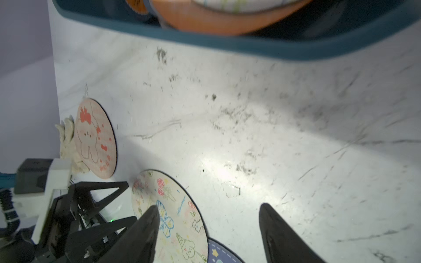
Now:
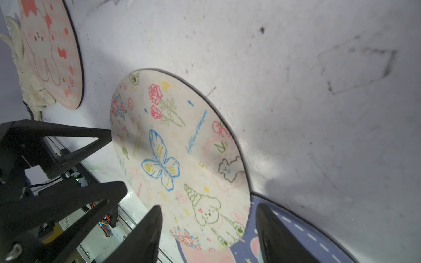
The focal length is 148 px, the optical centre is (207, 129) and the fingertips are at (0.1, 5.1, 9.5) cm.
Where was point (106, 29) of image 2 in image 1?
[136, 147]
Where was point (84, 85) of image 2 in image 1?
[116, 167]
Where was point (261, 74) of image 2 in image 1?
[205, 185]
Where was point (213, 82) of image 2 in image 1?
[188, 183]
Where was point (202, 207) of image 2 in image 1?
[185, 247]
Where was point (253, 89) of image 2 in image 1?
[203, 190]
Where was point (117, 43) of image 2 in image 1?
[141, 154]
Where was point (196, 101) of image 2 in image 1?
[180, 190]
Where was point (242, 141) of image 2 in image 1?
[201, 211]
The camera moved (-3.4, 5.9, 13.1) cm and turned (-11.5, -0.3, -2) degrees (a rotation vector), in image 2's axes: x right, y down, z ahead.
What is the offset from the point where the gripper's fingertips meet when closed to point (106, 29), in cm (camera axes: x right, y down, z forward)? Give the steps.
In image 1: (136, 147)
Lens distortion: small, but non-square pixels can throw off triangulation
Depth ≈ 13.8 cm
Right of the camera ≈ -9.5 cm
Down from the camera ≈ -8.7 cm
From the fingertips = (right, down, depth) − fingertips = (-9.5, -8.7, 13.8) − (0.1, 5.1, 9.5) = (-9.6, -13.8, 4.3) cm
Between the fingers? no
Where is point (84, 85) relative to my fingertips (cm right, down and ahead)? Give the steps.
In image 1: (116, 167)
Lens distortion: small, but non-square pixels can throw off triangulation
Depth ≈ 19.2 cm
Right of the camera ≈ -16.1 cm
Down from the camera ≈ -5.3 cm
From the fingertips = (right, down, depth) − fingertips = (-16.1, -5.3, 19.2) − (0.1, 5.1, 9.5) = (-16.2, -10.4, 9.7) cm
Between the fingers? no
